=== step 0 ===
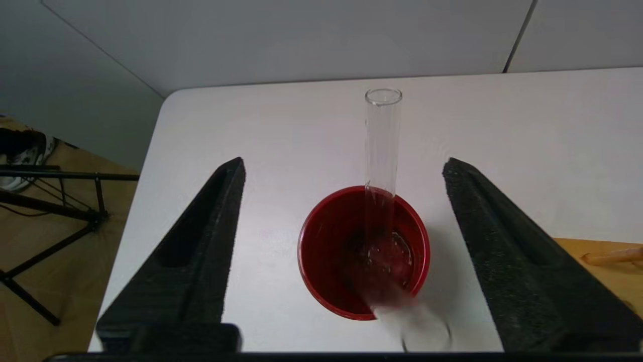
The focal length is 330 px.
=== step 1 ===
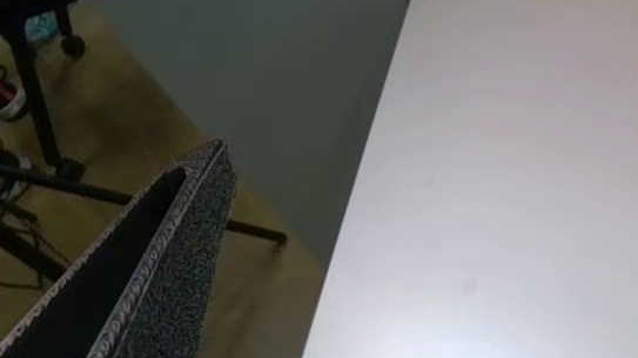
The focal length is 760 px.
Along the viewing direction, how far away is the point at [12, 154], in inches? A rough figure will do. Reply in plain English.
87 in from the camera.
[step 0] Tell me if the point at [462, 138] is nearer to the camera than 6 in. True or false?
False
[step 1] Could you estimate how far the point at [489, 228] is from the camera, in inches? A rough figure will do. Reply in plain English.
It's roughly 22 in from the lens.
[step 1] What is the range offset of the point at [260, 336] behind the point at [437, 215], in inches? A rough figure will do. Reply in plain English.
Around 40 in, I think.
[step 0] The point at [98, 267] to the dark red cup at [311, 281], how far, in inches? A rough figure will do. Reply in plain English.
About 56 in, straight-line.
